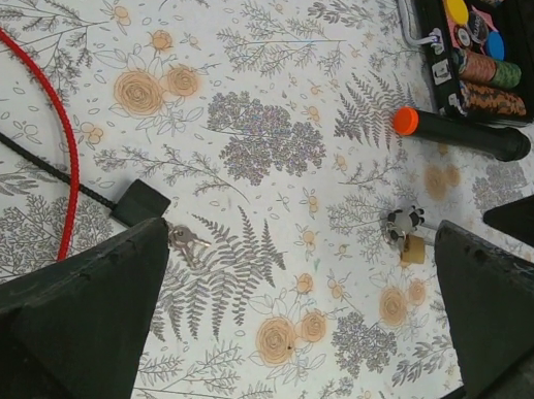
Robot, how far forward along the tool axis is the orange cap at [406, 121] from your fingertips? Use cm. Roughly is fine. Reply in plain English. The orange cap at [406, 121] lies ahead of the gripper tips, along the gripper axis, by 30 cm.
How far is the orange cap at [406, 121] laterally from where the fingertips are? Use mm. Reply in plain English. Measured sideways from the fingers, the position of the orange cap at [406, 121] is 121 mm to the right.
